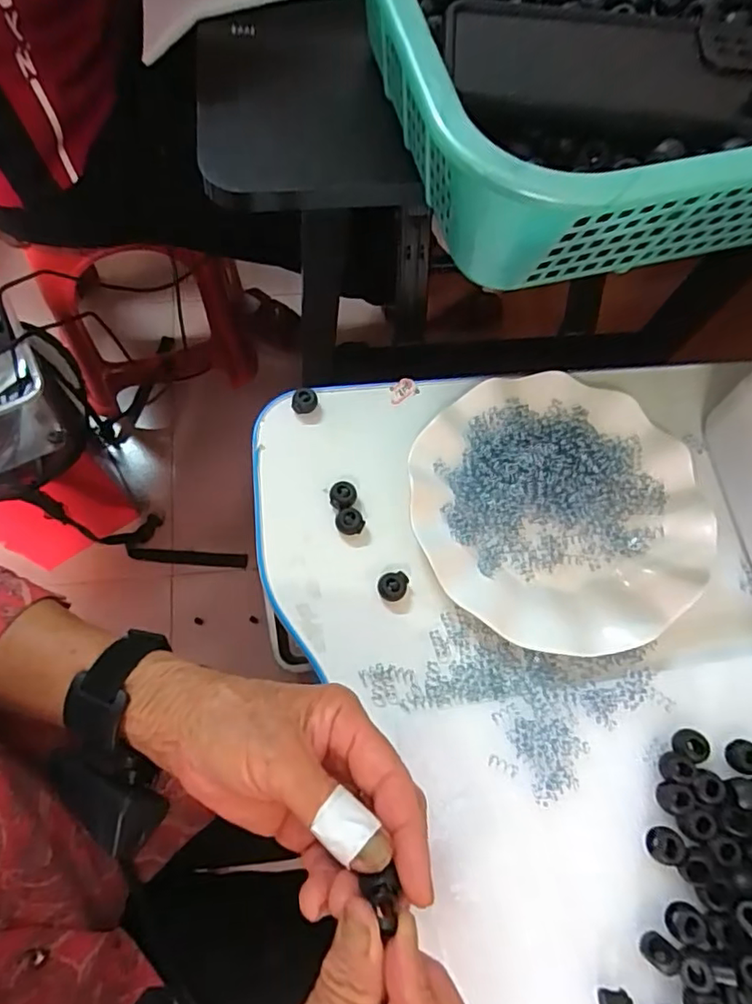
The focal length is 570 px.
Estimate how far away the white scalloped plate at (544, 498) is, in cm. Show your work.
Edges: (409, 517), (715, 517)
Actual span ≈ 20.0 cm
Apparent span = 715 - 409 = 306 px
Distance = focal length * actual span / apparent span = 570 * 20.0 / 306 = 37.3 cm
